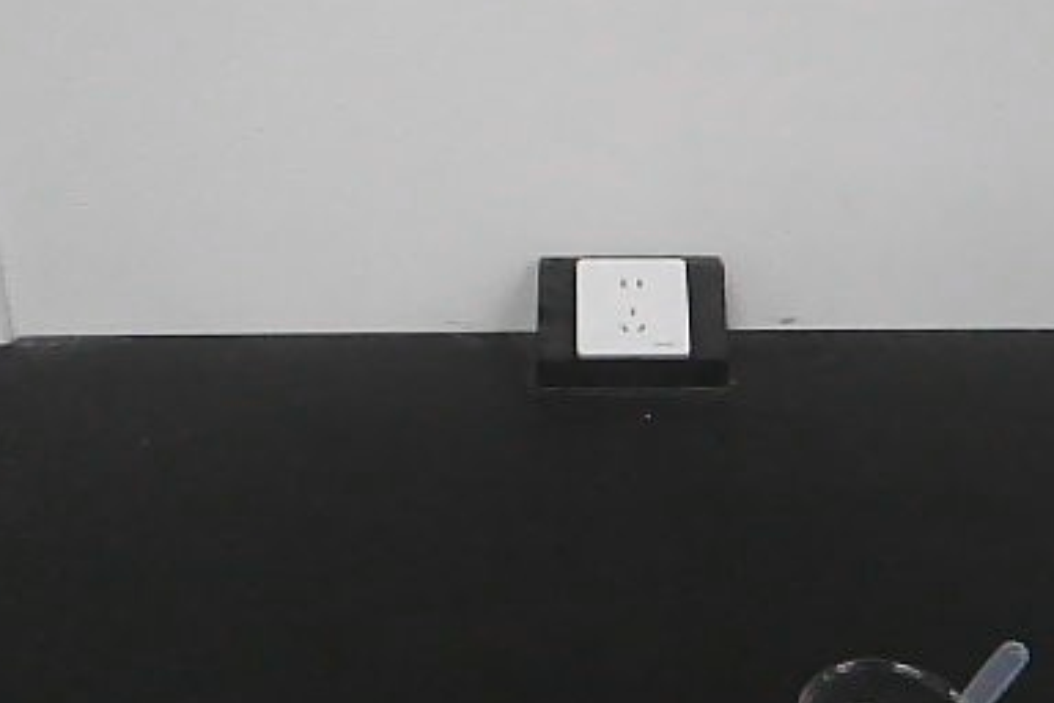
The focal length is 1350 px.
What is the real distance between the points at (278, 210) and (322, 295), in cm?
7.9
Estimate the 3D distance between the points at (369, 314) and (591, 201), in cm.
20.4
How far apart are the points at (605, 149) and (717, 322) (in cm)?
16.0
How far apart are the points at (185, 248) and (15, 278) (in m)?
0.143
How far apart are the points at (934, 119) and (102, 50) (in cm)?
62.9
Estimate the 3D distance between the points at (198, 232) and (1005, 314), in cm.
65.2
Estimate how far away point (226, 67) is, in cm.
100.4
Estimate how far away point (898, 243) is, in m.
1.074
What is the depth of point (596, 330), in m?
1.025
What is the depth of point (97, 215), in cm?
106.3
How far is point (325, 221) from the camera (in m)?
1.057
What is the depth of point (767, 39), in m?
1.006
